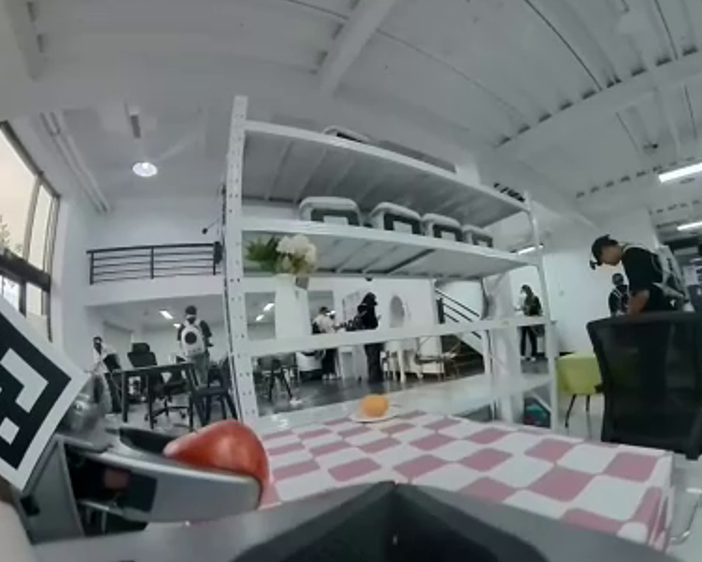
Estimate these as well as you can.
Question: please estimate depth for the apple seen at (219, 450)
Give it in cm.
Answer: 15.9 centimetres.

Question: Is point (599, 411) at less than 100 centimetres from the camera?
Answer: nope

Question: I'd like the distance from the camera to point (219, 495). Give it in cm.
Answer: That's 13.0 centimetres.

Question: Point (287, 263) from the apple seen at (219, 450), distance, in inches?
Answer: I'd say 34.4 inches.

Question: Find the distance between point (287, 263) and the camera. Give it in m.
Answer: Its depth is about 1.006 metres.

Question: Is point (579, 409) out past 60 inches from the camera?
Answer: yep

